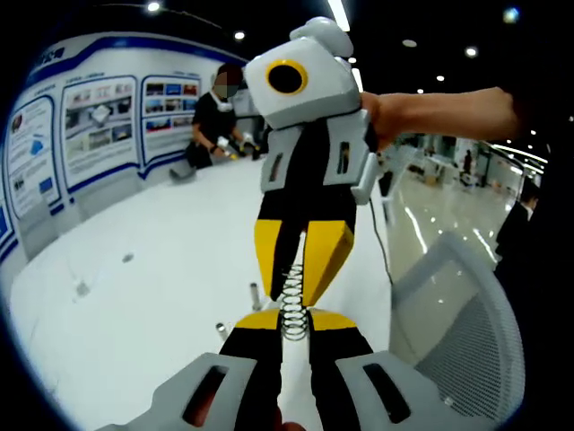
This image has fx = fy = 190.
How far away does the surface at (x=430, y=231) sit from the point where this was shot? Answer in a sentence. The estimated depth of the surface at (x=430, y=231) from the camera is 202.5 centimetres.
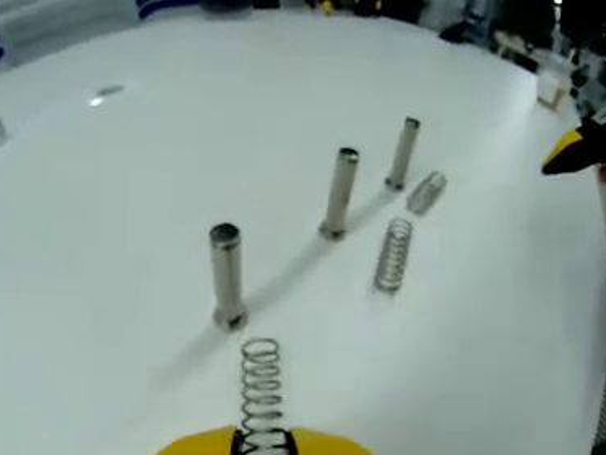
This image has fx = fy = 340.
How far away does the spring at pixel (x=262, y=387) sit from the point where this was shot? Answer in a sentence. The estimated depth of the spring at pixel (x=262, y=387) from the camera is 13.8 centimetres.
